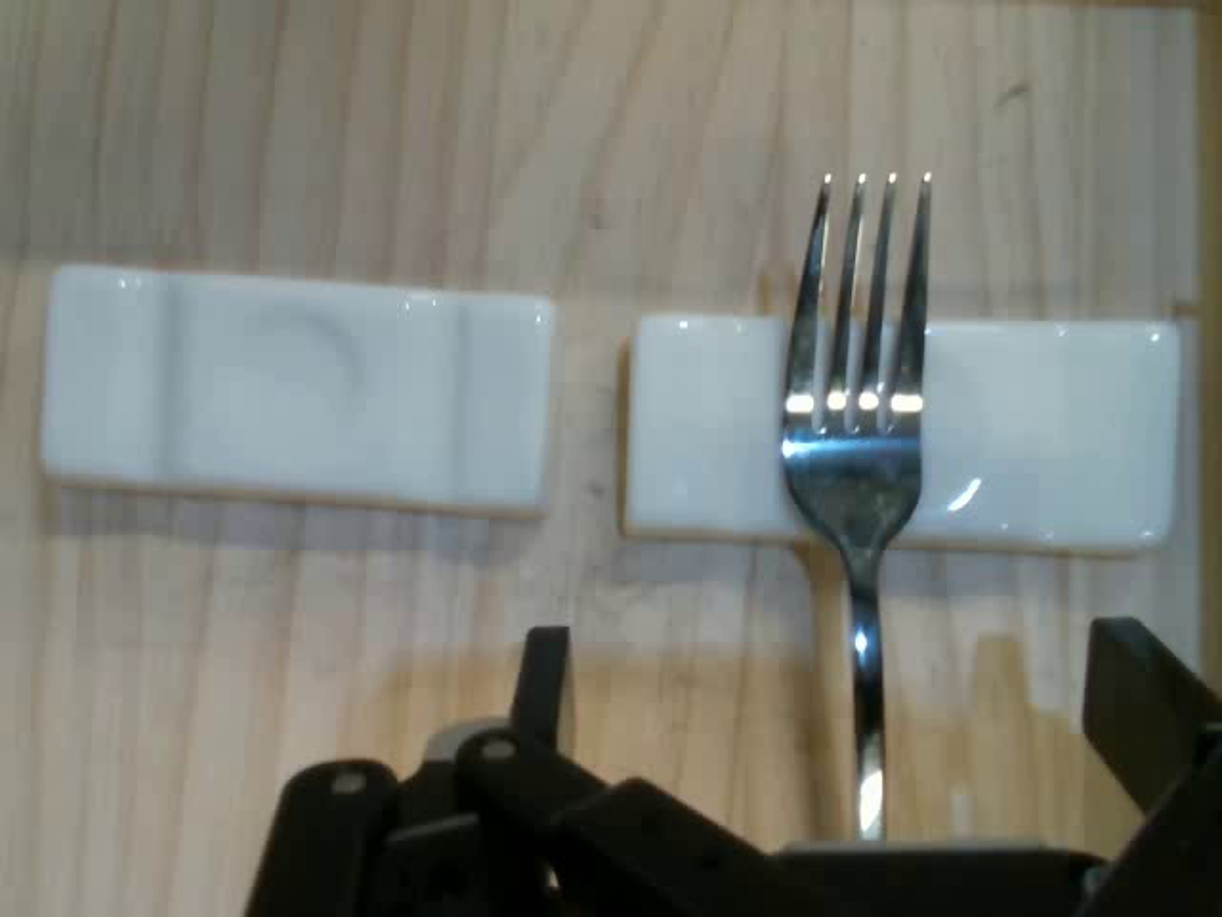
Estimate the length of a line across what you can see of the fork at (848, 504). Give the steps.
Real size ≈ 2.2 cm
Edge pixels: (794, 503), (912, 507)
Apparent size = √((912 − 794)² + (507 − 503)²) = 118 px
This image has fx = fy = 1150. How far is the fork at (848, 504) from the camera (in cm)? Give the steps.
Depth = focal length × real size ÷ apparent size = 1150 × 2.2 ÷ 118 = 21.4 cm
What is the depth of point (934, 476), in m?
0.222
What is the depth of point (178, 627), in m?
0.246
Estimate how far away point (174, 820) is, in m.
0.240
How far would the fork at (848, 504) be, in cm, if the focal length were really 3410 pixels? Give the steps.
Depth = focal length × real size ÷ apparent size = 3410 × 2.2 ÷ 118 = 63.6 cm
